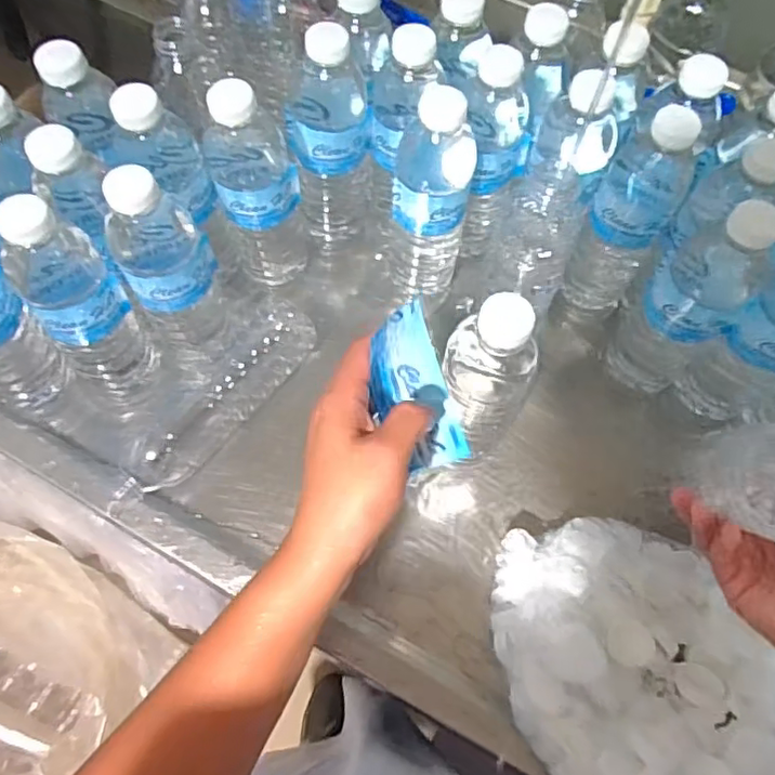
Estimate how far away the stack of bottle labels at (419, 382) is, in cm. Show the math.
Opposite edges: (393, 311), (446, 466)
Actual size ≈ 9.5 cm
Size in pixels = √((446 − 393)² + (466 − 311)²) = 164 px
Focal length ≈ 640 px
Distance from the camera = focal length × actual size / size in pixels = 640 × 9.5 / 164 = 37.1 cm
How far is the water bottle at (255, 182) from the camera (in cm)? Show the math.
Opposite edges: (218, 79), (293, 281)
Actual size ≈ 17.4 cm
Size in pixels = √((293 − 218)² + (281 − 79)²) = 215 px
Distance from the camera = focal length × actual size / size in pixels = 640 × 17.4 / 215 = 51.8 cm
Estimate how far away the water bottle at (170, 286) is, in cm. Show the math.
Opposite edges: (112, 168), (220, 357)
Actual size ≈ 16.4 cm
Size in pixels = √((220 − 112)² + (357 − 168)²) = 218 px
Distance from the camera = focal length × actual size / size in pixels = 640 × 16.4 / 218 = 48.1 cm
